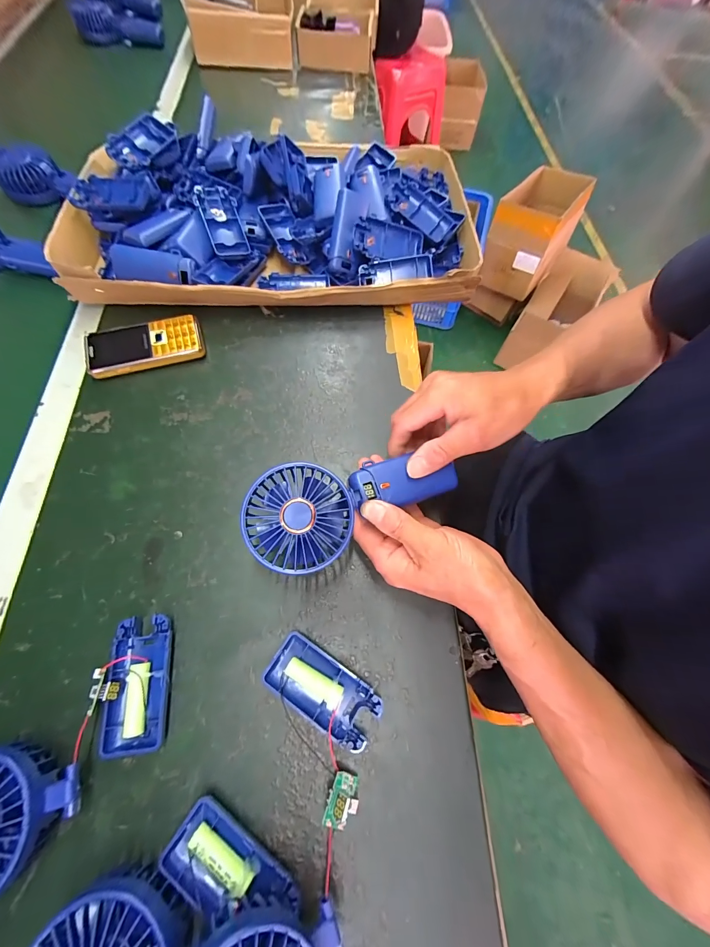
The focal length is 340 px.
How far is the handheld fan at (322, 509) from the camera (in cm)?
27.8
